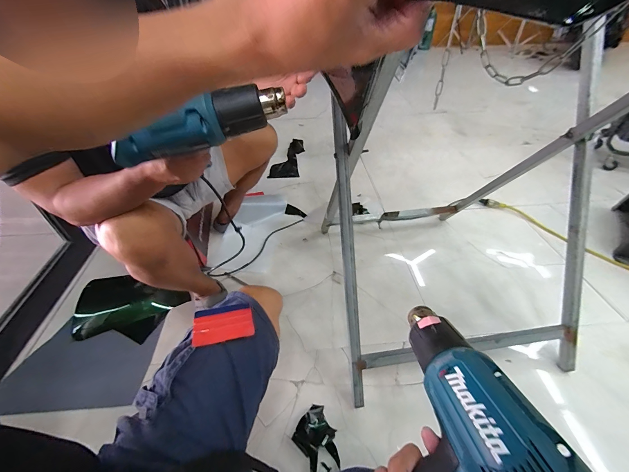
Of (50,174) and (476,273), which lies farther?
(476,273)

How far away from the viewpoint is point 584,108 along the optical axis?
64.9 cm

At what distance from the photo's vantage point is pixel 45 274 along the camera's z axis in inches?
36.04

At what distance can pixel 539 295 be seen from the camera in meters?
0.922

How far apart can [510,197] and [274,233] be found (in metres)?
1.549

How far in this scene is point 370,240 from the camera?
45.53 inches

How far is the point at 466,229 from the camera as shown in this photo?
4.053 ft

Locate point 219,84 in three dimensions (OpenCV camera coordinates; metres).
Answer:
(-0.066, -0.104, 0.192)

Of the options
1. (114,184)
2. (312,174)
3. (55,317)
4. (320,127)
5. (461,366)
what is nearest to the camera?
(461,366)

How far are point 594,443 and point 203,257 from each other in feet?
4.002

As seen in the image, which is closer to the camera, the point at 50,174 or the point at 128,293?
the point at 50,174

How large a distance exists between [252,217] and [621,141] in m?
1.978

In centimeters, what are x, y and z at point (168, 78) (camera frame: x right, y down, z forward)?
(-10.0, -10.7, 19.0)

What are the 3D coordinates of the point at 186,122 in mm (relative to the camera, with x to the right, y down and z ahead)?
(-159, -141, 346)

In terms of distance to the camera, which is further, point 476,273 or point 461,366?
point 476,273

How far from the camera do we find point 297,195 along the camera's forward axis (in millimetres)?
1411

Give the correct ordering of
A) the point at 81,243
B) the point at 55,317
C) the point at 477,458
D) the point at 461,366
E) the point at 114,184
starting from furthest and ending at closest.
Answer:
1. the point at 81,243
2. the point at 55,317
3. the point at 114,184
4. the point at 461,366
5. the point at 477,458

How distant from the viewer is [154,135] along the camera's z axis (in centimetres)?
34.7

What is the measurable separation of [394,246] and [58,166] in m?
1.023

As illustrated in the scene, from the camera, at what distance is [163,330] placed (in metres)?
0.867

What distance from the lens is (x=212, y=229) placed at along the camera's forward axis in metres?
1.205

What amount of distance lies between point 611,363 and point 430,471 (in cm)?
93.4

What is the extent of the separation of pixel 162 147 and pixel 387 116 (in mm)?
2146
